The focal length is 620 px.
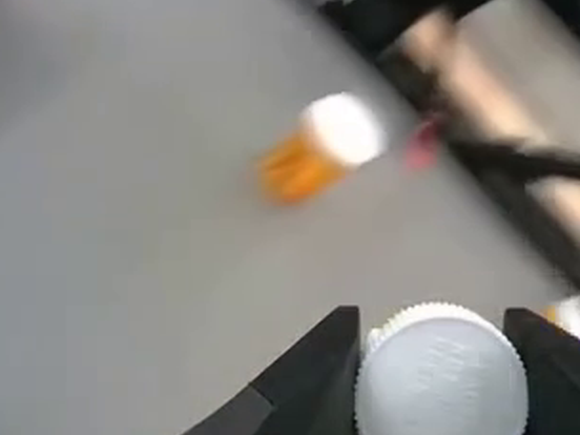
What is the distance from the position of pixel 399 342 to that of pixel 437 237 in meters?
0.398

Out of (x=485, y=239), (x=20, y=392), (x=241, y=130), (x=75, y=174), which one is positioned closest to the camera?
(x=20, y=392)

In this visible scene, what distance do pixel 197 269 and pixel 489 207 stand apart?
308 mm

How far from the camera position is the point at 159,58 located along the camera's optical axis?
15.16 inches

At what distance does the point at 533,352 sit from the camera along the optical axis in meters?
0.084

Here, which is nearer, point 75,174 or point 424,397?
point 424,397

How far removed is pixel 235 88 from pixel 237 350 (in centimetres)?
17.5

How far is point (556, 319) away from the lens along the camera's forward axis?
0.441 m

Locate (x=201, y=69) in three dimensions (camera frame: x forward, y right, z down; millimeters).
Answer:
(401, -54, -93)

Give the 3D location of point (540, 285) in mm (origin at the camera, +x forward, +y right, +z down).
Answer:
(539, 229, 62)

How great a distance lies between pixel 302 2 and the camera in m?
0.497

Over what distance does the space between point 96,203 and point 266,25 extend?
20.6 centimetres

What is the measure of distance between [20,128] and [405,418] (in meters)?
0.275

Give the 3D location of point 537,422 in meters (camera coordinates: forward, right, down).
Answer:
(0.083, 0.035, 0.029)

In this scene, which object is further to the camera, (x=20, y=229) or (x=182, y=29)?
(x=182, y=29)

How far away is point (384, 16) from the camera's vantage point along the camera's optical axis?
485 mm

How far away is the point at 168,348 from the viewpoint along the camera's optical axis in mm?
308

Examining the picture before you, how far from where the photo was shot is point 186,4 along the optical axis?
0.418 metres

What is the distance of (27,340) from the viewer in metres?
0.275

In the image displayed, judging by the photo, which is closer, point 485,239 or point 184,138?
point 184,138

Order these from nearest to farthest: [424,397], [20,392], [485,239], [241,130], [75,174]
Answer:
1. [424,397]
2. [20,392]
3. [75,174]
4. [241,130]
5. [485,239]

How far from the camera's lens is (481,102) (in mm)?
584

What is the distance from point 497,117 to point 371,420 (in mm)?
549
